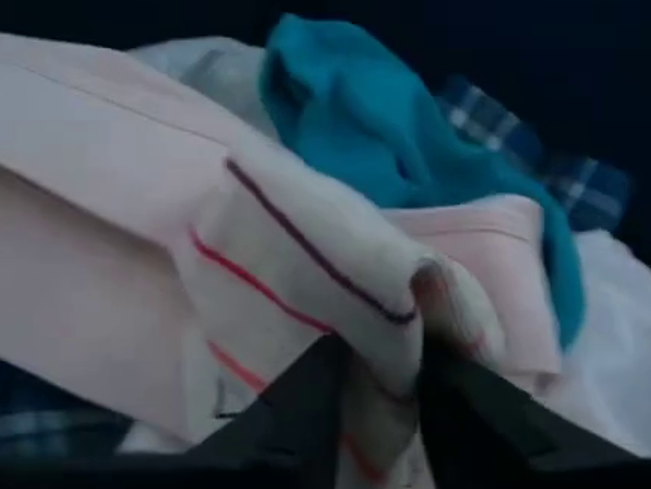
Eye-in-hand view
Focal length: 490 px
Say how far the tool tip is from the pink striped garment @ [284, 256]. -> Distance is 3.1 cm.
